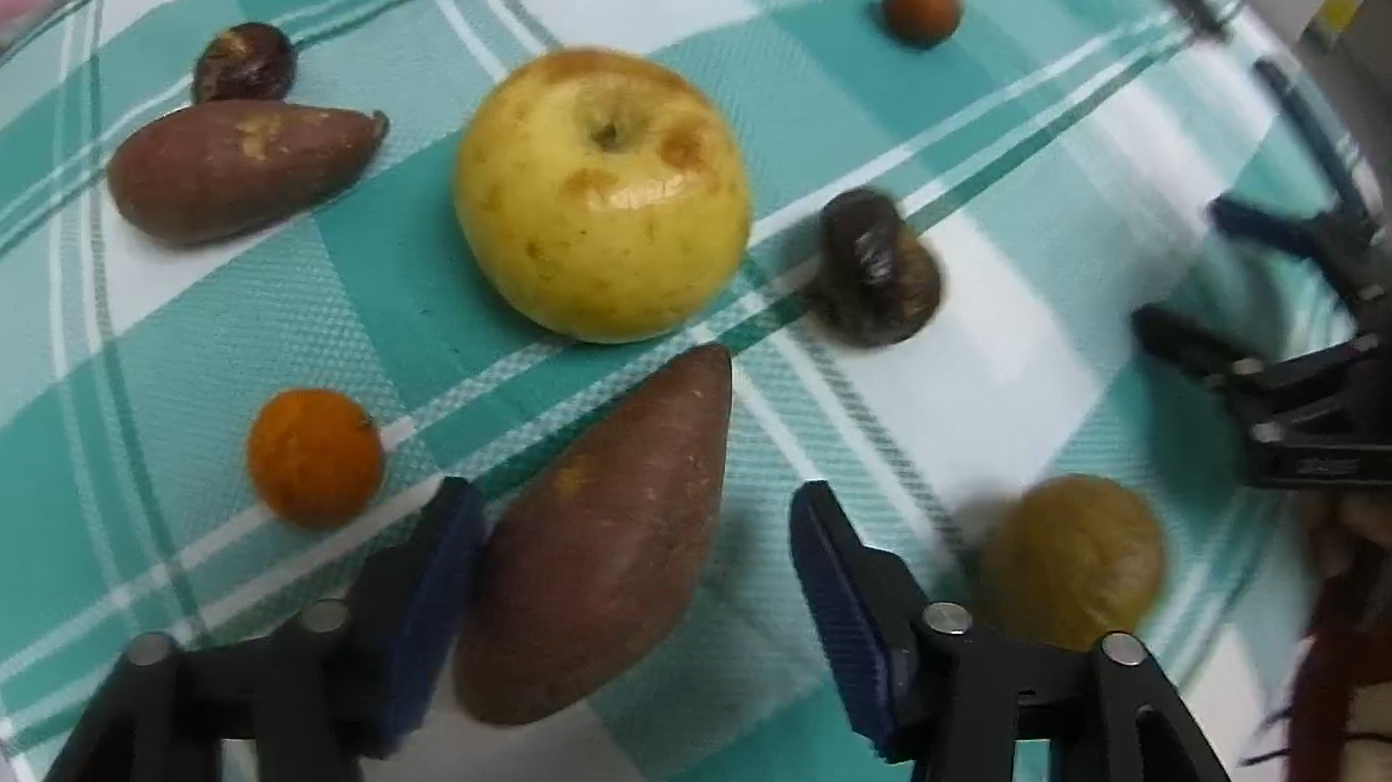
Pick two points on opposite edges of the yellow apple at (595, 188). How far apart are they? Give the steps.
True span ≈ 6.4 cm
Opposite edges: (495, 88), (709, 302)
Apparent span = √((709 − 495)² + (302 − 88)²) = 303 px
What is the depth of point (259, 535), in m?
0.130
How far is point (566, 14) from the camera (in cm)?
20.6
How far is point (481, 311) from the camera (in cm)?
15.7
